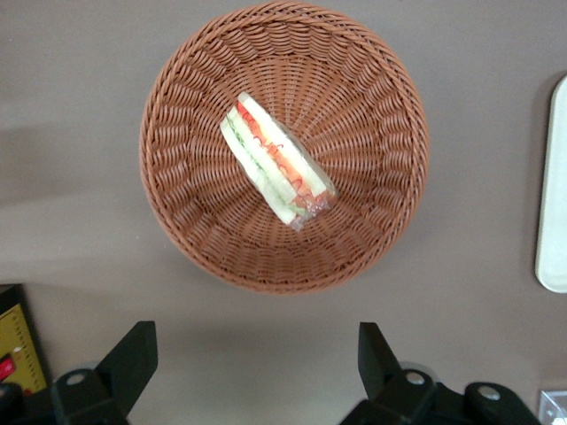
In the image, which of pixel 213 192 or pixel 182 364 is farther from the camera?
pixel 182 364

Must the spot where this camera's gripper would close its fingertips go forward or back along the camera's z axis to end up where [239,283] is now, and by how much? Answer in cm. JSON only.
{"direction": "forward", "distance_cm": 22.1}

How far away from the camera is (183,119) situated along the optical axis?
0.371m

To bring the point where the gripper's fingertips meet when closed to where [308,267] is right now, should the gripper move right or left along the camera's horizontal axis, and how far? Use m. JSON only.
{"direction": "right", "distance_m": 0.038}

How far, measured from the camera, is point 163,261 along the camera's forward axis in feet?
1.438

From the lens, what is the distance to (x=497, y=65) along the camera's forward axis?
0.365 meters

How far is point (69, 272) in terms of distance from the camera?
0.446m

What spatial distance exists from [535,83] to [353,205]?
234 millimetres

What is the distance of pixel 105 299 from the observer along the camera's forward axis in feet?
1.496

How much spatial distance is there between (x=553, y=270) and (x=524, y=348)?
0.115 m

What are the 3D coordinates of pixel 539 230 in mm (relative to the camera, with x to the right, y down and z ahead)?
(307, 16, 413)

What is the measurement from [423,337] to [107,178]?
0.453 metres

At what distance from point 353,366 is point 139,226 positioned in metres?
0.341

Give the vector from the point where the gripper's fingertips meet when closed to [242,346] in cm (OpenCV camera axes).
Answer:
(-4.8, 12.5, 30.7)

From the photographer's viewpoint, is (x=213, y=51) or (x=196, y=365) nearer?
(x=213, y=51)

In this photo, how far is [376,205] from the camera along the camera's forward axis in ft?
1.264

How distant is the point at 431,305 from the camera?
44.6cm

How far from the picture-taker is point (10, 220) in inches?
16.82

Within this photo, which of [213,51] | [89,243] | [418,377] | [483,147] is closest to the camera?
[418,377]

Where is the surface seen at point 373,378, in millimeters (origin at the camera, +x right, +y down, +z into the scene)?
(31, 57, 122)

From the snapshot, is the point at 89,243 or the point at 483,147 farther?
the point at 89,243

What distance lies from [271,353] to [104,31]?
43.8cm

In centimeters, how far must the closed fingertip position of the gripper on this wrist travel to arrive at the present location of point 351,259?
23.2

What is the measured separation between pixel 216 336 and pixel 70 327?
202 millimetres

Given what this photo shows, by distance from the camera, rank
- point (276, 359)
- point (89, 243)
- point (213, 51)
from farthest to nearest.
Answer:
point (276, 359), point (89, 243), point (213, 51)

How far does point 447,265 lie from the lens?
430 millimetres

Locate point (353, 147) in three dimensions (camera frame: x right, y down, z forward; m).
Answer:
(0.075, -0.077, 0.379)
